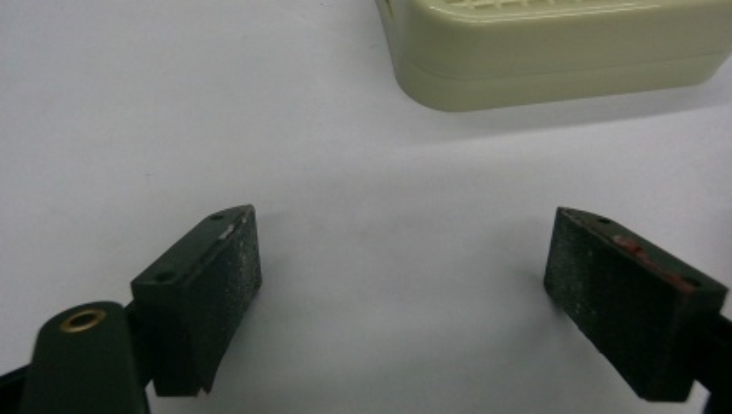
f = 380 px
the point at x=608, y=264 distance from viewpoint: 2.8 in
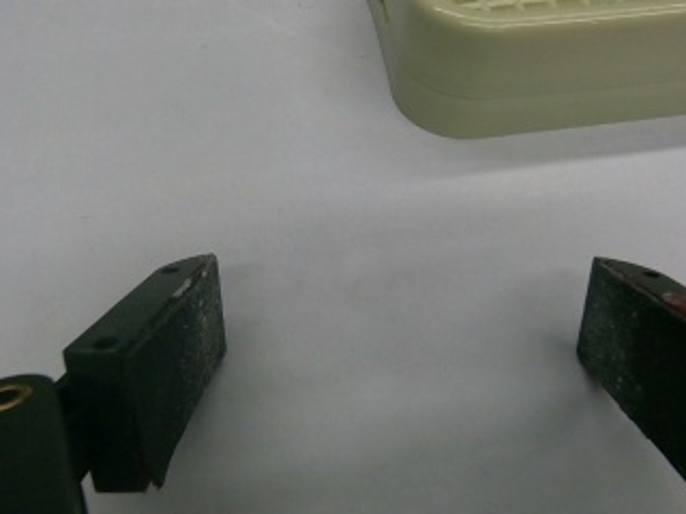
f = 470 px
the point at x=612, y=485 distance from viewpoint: 3.5 in
